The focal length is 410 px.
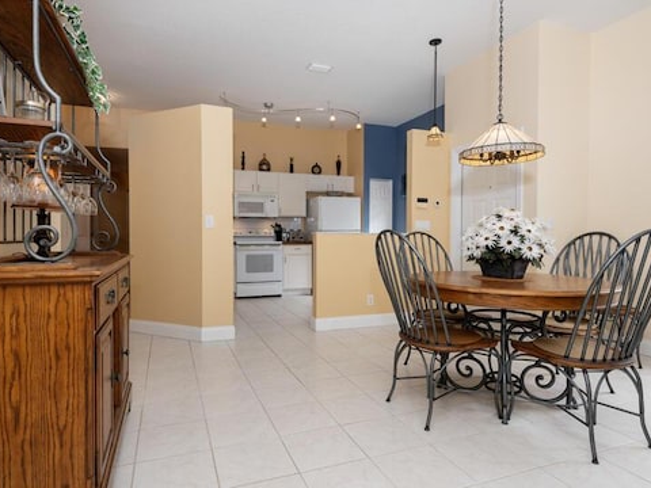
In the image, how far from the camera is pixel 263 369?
313 centimetres

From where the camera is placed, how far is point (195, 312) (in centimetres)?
405

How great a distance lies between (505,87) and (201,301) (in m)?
3.63

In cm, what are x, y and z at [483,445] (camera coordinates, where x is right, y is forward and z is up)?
(77, 201, -98)

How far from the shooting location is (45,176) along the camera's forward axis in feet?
3.81

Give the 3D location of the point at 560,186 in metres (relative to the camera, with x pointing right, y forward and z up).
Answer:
(2.17, 3.79, 0.53)

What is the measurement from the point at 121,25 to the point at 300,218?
4.29 m

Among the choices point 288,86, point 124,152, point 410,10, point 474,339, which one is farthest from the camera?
point 124,152

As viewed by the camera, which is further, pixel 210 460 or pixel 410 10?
pixel 410 10

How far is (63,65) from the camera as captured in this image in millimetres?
1768

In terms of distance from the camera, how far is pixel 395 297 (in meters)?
2.44

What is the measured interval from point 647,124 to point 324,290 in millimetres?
3287

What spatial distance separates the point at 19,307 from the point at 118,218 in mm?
6492

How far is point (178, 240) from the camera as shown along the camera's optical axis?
415 cm

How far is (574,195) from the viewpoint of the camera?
3866 millimetres

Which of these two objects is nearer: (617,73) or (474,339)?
(474,339)

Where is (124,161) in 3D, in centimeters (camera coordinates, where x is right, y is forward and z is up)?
(-326, 667, 133)

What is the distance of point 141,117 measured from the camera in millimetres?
4229

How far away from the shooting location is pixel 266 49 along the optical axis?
423cm

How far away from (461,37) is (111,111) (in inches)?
196

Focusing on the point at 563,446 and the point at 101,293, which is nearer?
the point at 101,293

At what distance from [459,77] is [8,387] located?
476 centimetres

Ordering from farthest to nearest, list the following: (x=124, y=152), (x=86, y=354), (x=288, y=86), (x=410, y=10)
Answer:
(x=124, y=152)
(x=288, y=86)
(x=410, y=10)
(x=86, y=354)
